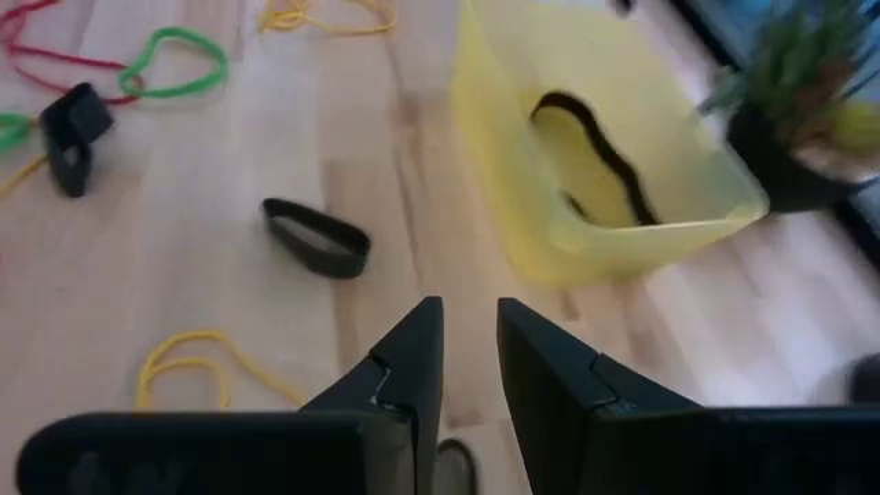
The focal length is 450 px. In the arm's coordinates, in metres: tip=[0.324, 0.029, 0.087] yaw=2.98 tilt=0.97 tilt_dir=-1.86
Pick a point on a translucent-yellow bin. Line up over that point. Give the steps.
Translucent-yellow bin: at (539, 48)
Going straight down, the gripper lands at: (415, 419)
Offset right in the picture ≈ 0.077 m
Offset up in the picture ≈ 0.253 m
Picture right, in the arm's axes = (cos(yaw), sin(yaw)) = (cos(2.98), sin(2.98)) = (-0.987, 0.161)
Picture up, in the arm's axes = (-sin(yaw), cos(yaw)) = (-0.161, -0.987)
Move = offset right × picture right + offset up × picture up = 0.077 × (-0.987, 0.161) + 0.253 × (-0.161, -0.987) = (-0.117, -0.237) m
New position = tip + move = (0.324, 0.029) + (-0.117, -0.237) = (0.207, -0.208) m
Length of the move = √((-0.117)² + (-0.237)²) = 0.264 m
Lined up before the move (within 0.02 m)? 0.264 ≥ 0.02, so no
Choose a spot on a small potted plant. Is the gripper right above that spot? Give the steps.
Small potted plant: at (802, 129)
Going straight down, the gripper lands at: (415, 419)
Offset right in the picture ≈ 0.239 m
Offset up in the picture ≈ 0.178 m
Picture right, in the arm's axes = (cos(yaw), sin(yaw)) = (cos(2.98), sin(2.98)) = (-0.987, 0.161)
Picture up, in the arm's axes = (-sin(yaw), cos(yaw)) = (-0.161, -0.987)
Move = offset right × picture right + offset up × picture up = 0.239 × (-0.987, 0.161) + 0.178 × (-0.161, -0.987) = (-0.265, -0.137) m
New position = tip + move = (0.324, 0.029) + (-0.265, -0.137) = (0.059, -0.108) m
Length of the move = √((-0.265)² + (-0.137)²) = 0.298 m
Lined up (within 0.02 m)? 0.298 ≥ 0.02, so no
